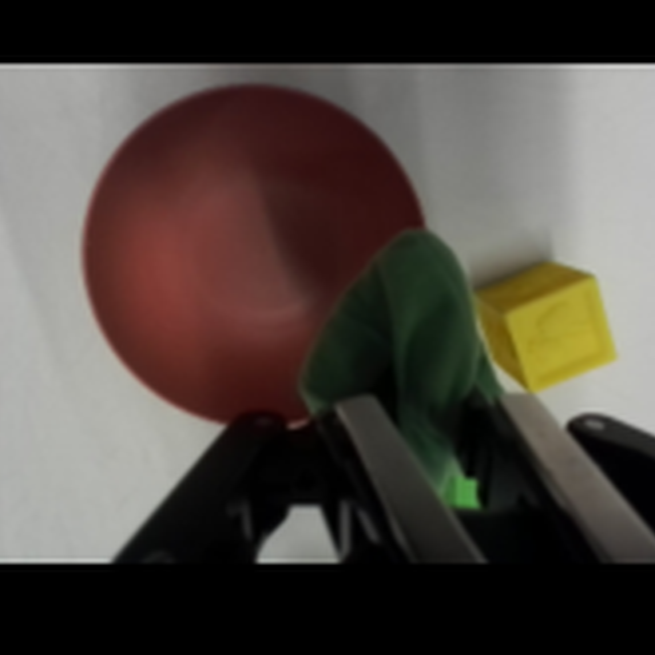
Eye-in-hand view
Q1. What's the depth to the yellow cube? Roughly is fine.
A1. 28 cm.

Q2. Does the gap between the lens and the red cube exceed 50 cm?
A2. I can't spot any red cube.

